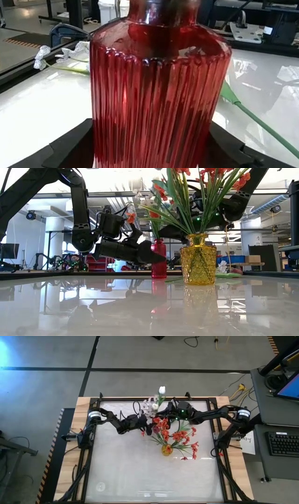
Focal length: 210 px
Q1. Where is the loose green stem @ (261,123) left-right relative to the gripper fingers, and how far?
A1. Right: 5.1 inches.

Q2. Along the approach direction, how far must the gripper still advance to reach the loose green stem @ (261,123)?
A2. 3.3 inches.

